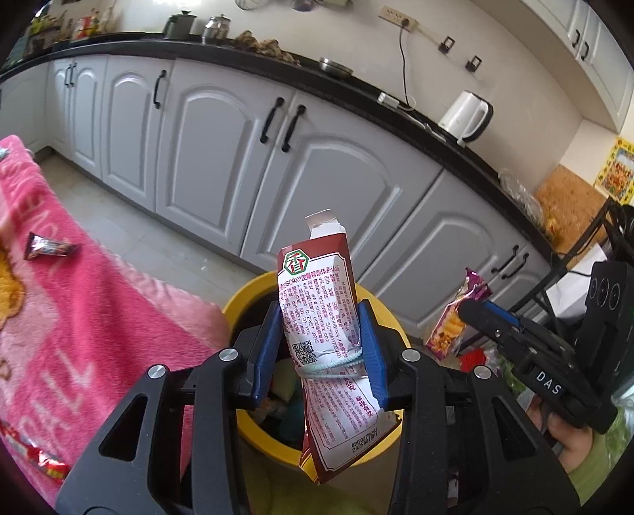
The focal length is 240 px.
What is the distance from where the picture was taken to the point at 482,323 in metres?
0.139

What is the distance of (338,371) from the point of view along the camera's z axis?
3.79 inches

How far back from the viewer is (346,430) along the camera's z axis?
8.2 cm

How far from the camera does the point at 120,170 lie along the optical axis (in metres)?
0.712

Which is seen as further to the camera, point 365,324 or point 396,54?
point 396,54

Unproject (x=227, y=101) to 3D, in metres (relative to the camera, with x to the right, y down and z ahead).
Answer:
(-0.230, -0.386, 0.509)

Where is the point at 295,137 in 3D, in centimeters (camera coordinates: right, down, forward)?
(-5.4, -27.7, 54.4)

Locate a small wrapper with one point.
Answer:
(49,246)

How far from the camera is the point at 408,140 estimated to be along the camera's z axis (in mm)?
477

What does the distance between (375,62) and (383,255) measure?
32.09 inches

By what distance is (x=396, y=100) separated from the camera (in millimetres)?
677

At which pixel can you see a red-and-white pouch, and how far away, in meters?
[328, 348], 0.099 meters

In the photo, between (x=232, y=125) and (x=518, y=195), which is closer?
(x=232, y=125)

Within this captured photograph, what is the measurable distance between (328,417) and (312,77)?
56.5 cm

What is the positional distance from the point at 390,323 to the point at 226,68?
666 mm

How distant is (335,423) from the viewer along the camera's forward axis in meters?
0.084

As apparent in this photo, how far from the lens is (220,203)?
71.4 centimetres

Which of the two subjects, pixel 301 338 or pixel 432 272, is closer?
pixel 301 338

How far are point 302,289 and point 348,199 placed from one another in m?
0.537
